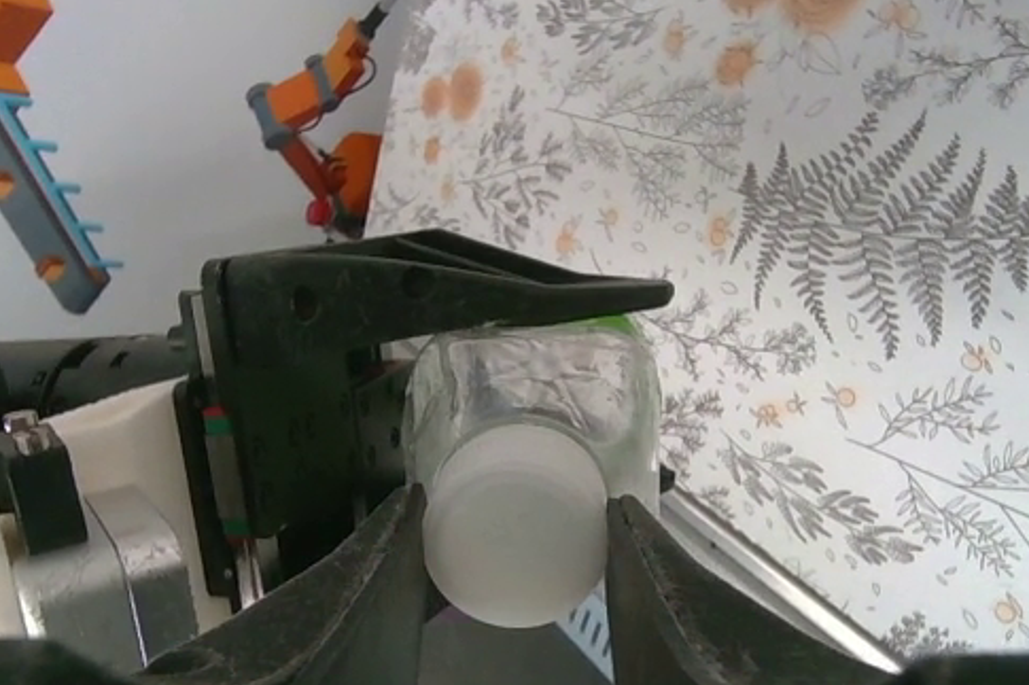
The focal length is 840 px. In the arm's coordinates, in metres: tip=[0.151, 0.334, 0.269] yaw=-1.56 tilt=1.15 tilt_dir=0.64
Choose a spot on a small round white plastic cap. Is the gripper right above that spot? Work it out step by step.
Small round white plastic cap: at (514, 524)
Spot straight below the gripper: (516, 506)
Error right in the image ≈ 0.008 m
Error up in the image ≈ -0.001 m
Image right, in the arm's axes = (cos(yaw), sin(yaw)) = (cos(-1.56), sin(-1.56)) = (0.011, -1.000)
Image up, in the arm's axes = (-sin(yaw), cos(yaw)) = (1.000, 0.011)
Move = error right * image right + error up * image up = 0.008 * (0.011, -1.000) + (-0.001) * (1.000, 0.011) = (-0.001, -0.008) m
Target = tip + move = (0.151, 0.334) + (-0.001, -0.008) = (0.150, 0.326) m
Distance to move = sqrt((-0.001)^2 + (-0.008)^2) = 0.008 m
Lined up (within 0.02 m)? 0.008 < 0.02, so yes
